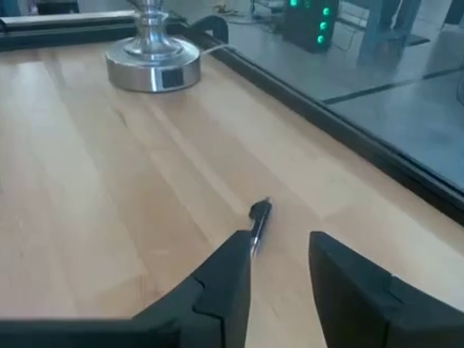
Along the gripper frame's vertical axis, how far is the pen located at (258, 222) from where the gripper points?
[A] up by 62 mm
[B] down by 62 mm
[B]

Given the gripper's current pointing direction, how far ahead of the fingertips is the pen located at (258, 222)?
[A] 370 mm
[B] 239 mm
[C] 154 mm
[C]

